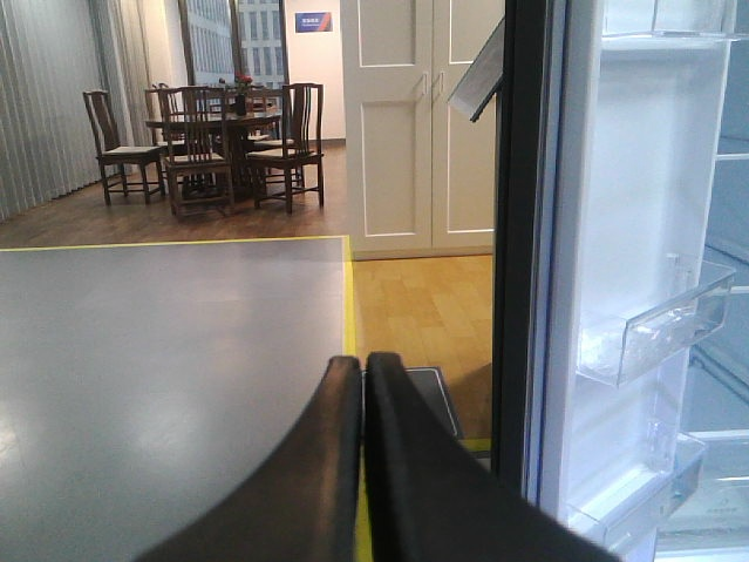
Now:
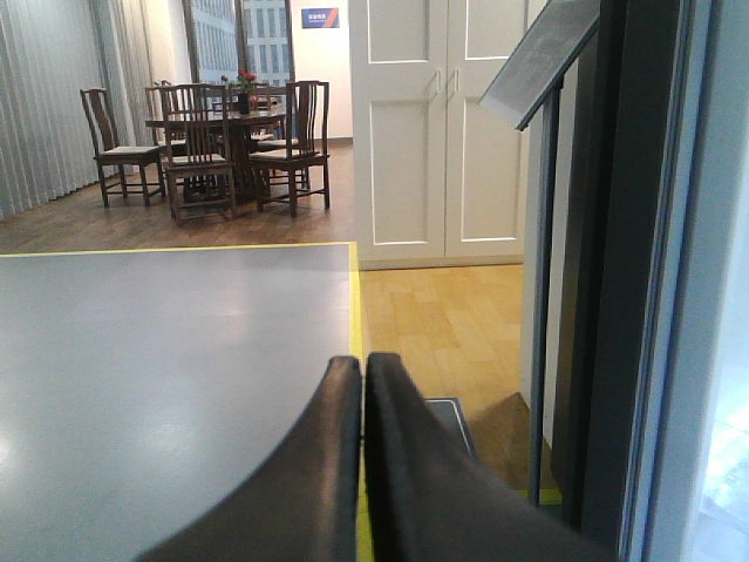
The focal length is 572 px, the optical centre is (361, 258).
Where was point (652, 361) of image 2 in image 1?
[540, 271]
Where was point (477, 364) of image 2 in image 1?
[458, 340]
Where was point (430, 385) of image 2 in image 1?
[416, 357]
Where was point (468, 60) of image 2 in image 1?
[452, 64]
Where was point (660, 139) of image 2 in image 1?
[538, 121]
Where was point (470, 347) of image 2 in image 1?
[452, 326]
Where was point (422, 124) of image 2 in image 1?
[409, 124]
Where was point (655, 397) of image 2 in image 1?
[544, 296]
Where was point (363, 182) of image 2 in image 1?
[355, 178]
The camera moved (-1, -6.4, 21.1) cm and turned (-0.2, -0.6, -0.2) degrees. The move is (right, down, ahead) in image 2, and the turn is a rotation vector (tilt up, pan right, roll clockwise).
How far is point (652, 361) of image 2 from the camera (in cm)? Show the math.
Same point in image 1: (540, 271)
Lens distortion: small
With the camera's turn undone = (540, 271) rotated by (0.2, 0.6, 0.2) degrees = (547, 270)
Disparity in x = 547 − 652 = -105 px
Pixels from centre = 547 − 361 = 186 px
Depth = (focal length × move right − pixels from centre × move ahead) / disparity = (572 × (-1) − 186 × 21.1) / (-105) = (-572 − 3924.6) / (-105) = -4496.6 / (-105) = 42.8 cm
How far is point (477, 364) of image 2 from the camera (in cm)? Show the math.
Same point in image 1: (458, 340)
Lens distortion: small
With the camera's turn undone = (458, 340) rotated by (0.2, 0.6, 0.2) degrees = (464, 338)
Disparity in y = 338 − 364 = -26 px
Pixels from centre = 338 − 258 = 80 px
Depth = (focal length × move down − pixels from centre × move ahead) / disparity = (572 × (-6.4) − 80 × 21.1) / (-26) = (-3660.8 − 1688) / (-26) = -5348.8 / (-26) = 205.7 cm
